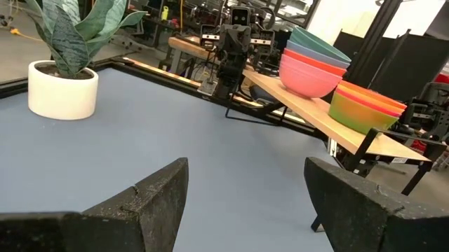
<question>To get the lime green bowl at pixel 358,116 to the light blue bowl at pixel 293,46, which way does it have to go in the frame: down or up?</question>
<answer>Up</answer>
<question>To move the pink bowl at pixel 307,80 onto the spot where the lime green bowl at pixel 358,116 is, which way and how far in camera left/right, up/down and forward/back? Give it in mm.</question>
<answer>41 millimeters right; 88 millimeters down; 128 millimeters back</answer>
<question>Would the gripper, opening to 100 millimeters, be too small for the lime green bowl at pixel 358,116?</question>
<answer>Nope</answer>
